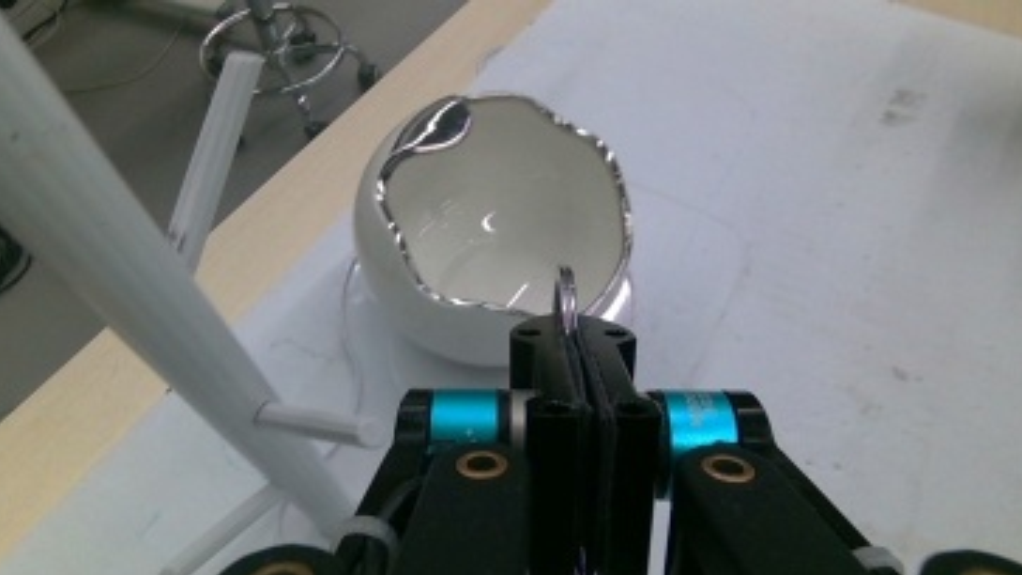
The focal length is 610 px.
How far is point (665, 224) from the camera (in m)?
0.390
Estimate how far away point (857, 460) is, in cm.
30.7
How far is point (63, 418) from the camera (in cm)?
33.5
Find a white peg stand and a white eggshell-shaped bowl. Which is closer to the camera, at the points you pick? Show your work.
White peg stand: at (80, 240), depth ≈ 10.6 cm
White eggshell-shaped bowl: at (502, 181), depth ≈ 32.0 cm
Compare the depths: 10.6 < 32.0
Closer: white peg stand
